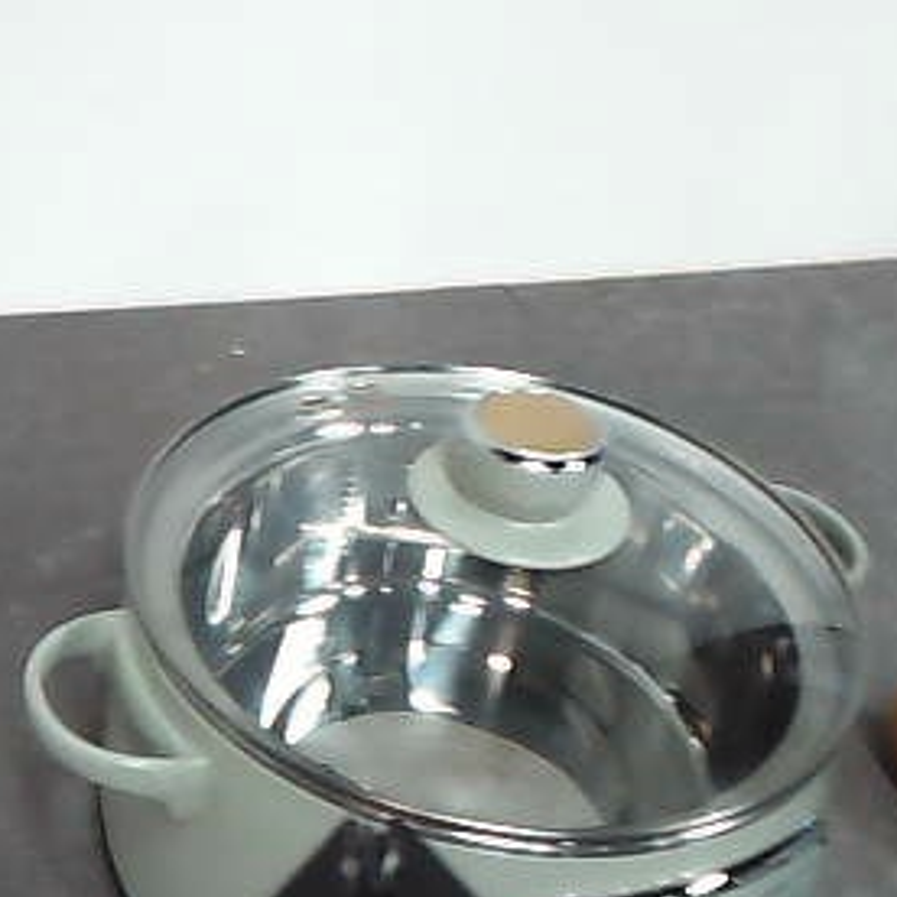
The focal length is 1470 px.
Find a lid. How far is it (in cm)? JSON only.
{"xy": [482, 602], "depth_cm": 57.5}
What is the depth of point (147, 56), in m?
0.771
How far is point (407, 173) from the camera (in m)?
0.876
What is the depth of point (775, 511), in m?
0.525
